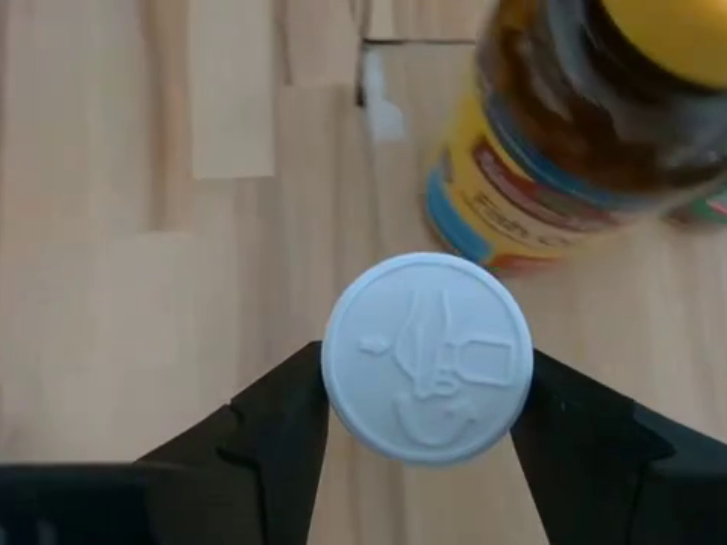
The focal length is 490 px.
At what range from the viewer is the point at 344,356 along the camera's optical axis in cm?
8.5

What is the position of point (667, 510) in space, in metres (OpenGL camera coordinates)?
(0.034, -0.027, -0.054)

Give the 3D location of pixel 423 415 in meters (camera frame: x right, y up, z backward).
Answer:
(0.010, -0.024, -0.082)

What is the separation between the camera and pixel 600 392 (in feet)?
0.257

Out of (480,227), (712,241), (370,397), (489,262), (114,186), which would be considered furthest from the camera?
(114,186)

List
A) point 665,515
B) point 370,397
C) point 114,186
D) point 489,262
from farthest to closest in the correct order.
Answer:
point 114,186
point 489,262
point 370,397
point 665,515

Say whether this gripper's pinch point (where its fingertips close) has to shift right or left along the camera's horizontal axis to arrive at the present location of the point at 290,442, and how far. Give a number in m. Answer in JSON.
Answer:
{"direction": "left", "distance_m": 0.024}

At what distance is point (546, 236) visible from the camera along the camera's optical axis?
14.6cm

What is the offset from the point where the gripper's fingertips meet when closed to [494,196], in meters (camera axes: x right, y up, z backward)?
(0.024, 0.041, -0.031)

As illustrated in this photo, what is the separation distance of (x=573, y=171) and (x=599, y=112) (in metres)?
0.014

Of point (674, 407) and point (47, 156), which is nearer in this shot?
point (674, 407)

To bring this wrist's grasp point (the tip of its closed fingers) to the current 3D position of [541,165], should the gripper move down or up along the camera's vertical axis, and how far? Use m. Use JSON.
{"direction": "up", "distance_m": 0.045}

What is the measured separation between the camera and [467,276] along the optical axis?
0.087 m

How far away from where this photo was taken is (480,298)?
0.086m

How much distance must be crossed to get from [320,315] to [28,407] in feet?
0.454

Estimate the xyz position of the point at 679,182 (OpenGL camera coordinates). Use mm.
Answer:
(72, 21, -110)

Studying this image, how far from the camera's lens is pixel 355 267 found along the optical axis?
0.814 feet

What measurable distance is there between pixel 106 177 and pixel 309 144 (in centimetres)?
10.3

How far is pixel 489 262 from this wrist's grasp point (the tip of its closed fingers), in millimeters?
86

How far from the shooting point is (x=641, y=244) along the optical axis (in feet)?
0.690

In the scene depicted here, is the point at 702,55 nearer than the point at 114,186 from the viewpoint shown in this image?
Yes

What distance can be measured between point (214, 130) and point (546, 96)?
0.196m

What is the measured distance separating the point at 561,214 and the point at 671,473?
0.279 ft

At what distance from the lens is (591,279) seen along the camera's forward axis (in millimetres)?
206

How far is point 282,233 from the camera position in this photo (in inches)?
9.83

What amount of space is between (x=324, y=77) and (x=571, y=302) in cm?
17.4

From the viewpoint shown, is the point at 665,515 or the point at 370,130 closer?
the point at 665,515
